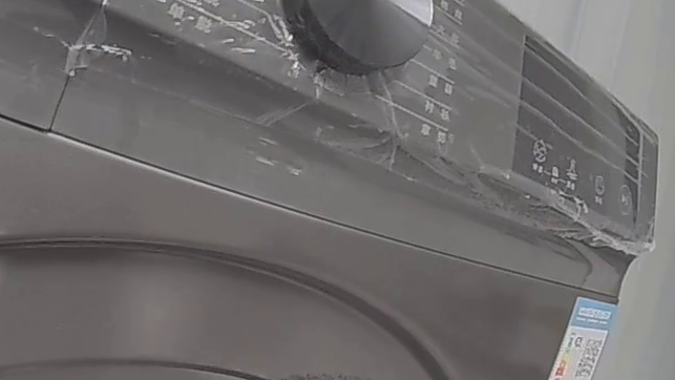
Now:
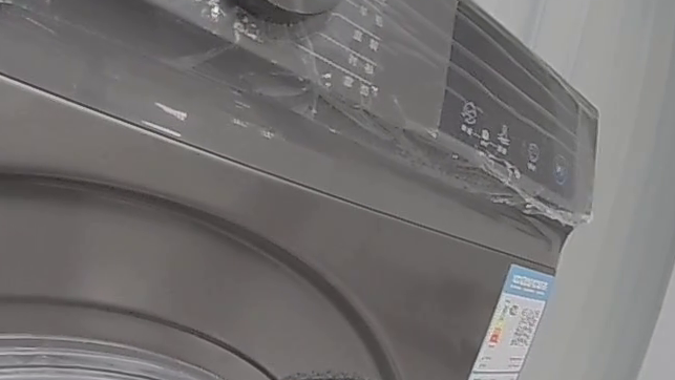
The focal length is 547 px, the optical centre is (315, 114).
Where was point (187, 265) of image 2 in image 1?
[265, 320]
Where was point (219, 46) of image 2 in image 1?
[300, 102]
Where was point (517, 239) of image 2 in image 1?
[584, 273]
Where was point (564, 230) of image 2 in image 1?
[627, 259]
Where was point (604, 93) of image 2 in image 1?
[655, 113]
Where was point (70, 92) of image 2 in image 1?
[150, 156]
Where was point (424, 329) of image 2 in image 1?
[492, 362]
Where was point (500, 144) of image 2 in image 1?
[569, 180]
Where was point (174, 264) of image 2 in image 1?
[253, 319]
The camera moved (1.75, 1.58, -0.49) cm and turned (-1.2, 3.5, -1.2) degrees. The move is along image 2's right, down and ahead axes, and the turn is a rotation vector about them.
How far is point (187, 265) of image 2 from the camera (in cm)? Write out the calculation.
In image 1: (265, 320)
Lens distortion: too large to triangulate
Depth by eye ≈ 21.1 cm
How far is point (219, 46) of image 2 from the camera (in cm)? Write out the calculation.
In image 1: (300, 102)
Lens distortion: small
Corrected for the turn = (300, 102) rotated by (1.2, -3.5, 1.2) degrees = (267, 90)
Shift in x = 267 − 219 = 48 px
Pixels from centre = 267 − 315 = -48 px
Depth = (focal length × move right − pixels from centre × move ahead) / shift = (547 × 1.75 − (-48) × (-0.49)) / 48 = (957.25 − 23.52) / 48 = 933.73 / 48 = 19.5 cm
